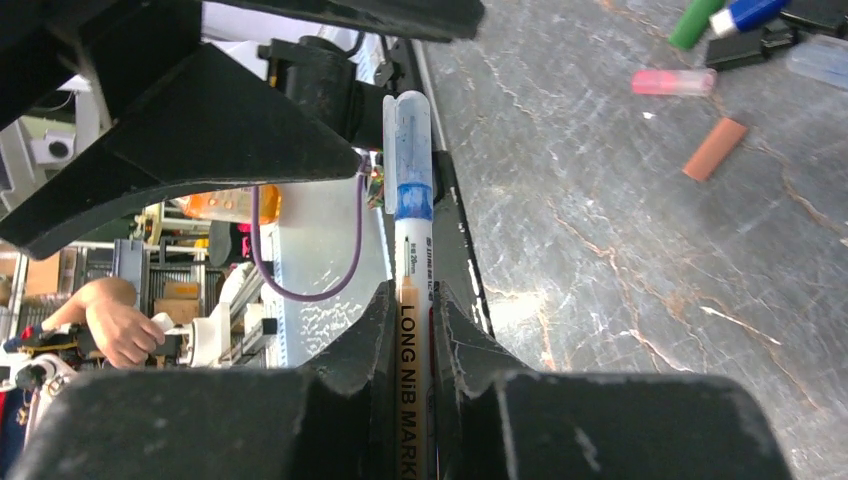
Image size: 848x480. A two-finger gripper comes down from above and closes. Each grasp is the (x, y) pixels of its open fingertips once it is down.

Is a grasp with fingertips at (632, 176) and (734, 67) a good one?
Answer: No

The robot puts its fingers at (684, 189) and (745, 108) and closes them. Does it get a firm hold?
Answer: Yes

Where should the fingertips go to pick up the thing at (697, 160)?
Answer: [[676, 204], [761, 92]]

